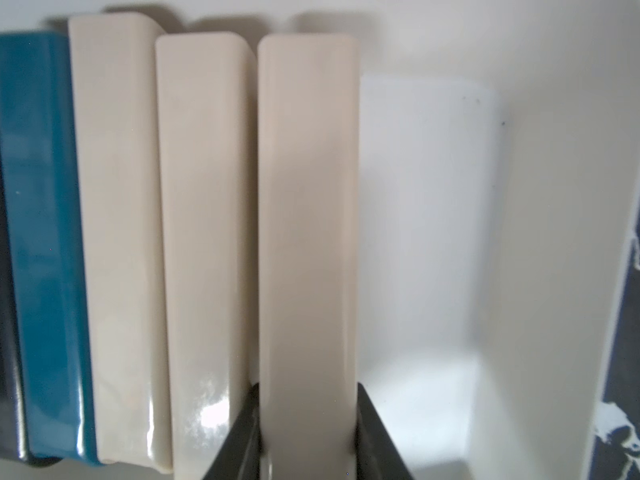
what depth is the spot at pixel 122,278 at

approximately 7.9 centimetres

please estimate depth for the spot at pixel 181,90

approximately 7.3 centimetres

Distance from camera: which is greater, the spot at pixel 364,301 or the spot at pixel 272,404?

the spot at pixel 364,301

How far from the spot at pixel 272,404 is the spot at pixel 181,90?

approximately 8.2 centimetres

Roughly how far is the spot at pixel 151,372 from the spot at pixel 122,278 in the actual scene?

approximately 2.8 centimetres

Determine whether the spot at pixel 227,397 is located at a distance greater than 20 centimetres from the camera. Write 1 for yes and 0 for no.

0

